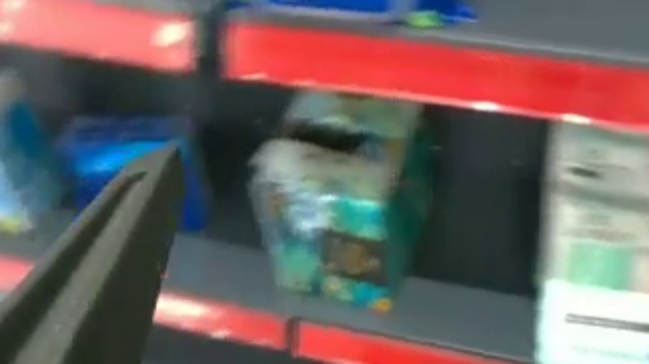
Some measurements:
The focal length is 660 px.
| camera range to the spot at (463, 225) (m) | 0.805 |
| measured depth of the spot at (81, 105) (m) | 1.003 |
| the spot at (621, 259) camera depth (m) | 0.657 |
